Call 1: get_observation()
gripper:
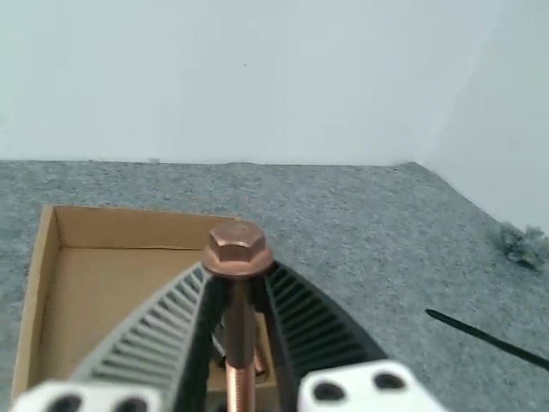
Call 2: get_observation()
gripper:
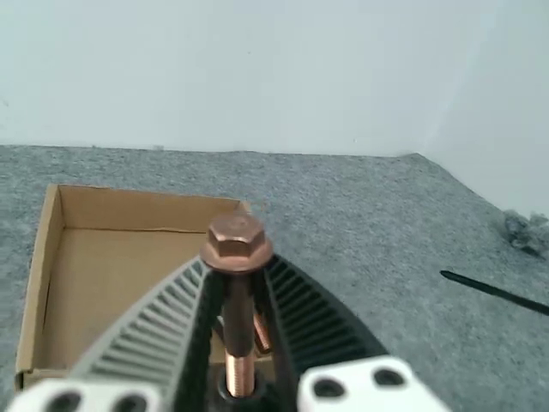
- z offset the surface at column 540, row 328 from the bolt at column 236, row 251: 21.5 cm
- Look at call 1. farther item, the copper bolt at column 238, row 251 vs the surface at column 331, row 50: The surface at column 331, row 50
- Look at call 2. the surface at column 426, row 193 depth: 48.7 cm
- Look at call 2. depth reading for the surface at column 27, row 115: 36.6 cm
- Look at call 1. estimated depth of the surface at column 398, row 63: 52.1 cm
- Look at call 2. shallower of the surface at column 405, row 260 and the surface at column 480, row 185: The surface at column 405, row 260
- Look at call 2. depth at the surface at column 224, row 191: 37.4 cm
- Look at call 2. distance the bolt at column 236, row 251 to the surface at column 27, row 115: 35.1 cm
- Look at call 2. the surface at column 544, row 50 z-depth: 49.2 cm
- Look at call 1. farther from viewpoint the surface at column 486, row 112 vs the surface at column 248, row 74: The surface at column 486, row 112
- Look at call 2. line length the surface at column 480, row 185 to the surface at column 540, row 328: 29.9 cm
